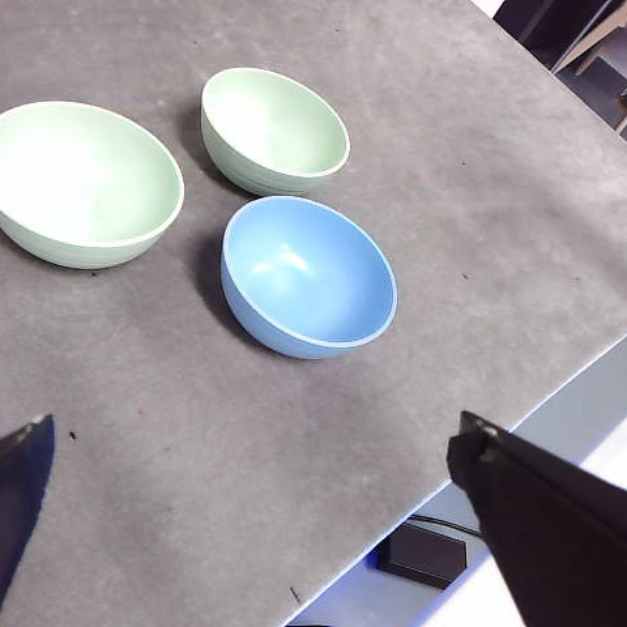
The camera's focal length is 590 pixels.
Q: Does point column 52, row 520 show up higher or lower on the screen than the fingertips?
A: lower
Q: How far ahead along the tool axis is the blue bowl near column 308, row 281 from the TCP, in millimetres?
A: 353 mm
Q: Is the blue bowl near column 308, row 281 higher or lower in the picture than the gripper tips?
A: higher
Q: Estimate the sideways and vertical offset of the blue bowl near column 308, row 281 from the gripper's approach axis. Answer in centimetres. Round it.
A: 4 cm right / 7 cm down
